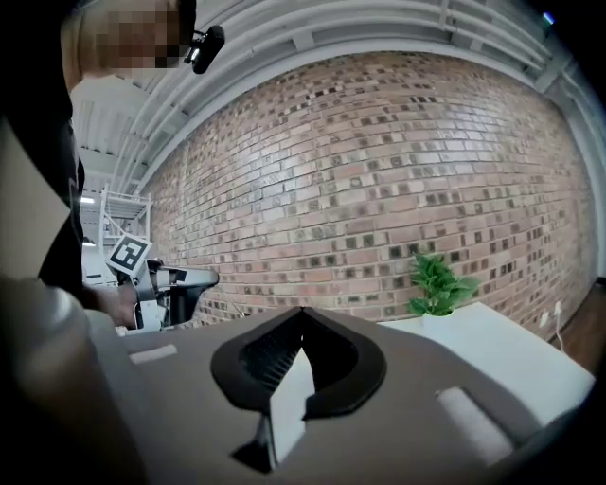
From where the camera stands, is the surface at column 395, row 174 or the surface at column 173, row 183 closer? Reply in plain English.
The surface at column 395, row 174.
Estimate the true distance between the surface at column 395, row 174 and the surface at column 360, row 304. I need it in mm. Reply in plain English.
Somewhere around 551mm.
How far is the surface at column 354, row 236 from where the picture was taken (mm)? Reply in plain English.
The surface at column 354, row 236 sits about 552mm away.
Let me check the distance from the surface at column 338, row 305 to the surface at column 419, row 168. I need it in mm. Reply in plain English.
approx 673mm
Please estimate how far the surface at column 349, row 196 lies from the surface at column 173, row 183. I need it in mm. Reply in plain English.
I'd say 1551mm.
